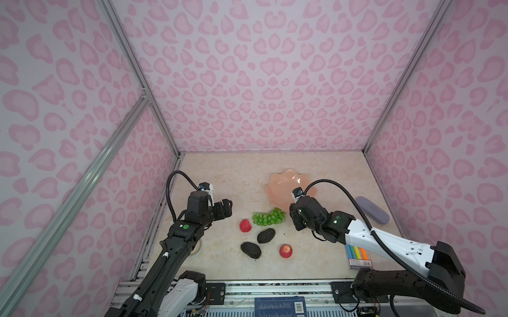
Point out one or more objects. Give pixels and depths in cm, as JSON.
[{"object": "dark avocado", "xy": [264, 236], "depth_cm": 84.9}, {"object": "dark avocado", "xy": [252, 250], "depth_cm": 80.7}, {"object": "red fake apple", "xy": [285, 251], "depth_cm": 81.2}]
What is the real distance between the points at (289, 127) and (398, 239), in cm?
79.4
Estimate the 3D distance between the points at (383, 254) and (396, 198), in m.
0.666
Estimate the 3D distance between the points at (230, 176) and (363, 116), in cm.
80.2
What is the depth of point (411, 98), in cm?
90.0
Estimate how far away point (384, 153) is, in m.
1.101
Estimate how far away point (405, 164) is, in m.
0.955
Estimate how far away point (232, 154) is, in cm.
122.9
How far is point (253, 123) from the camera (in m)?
1.113
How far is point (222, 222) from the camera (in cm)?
93.6
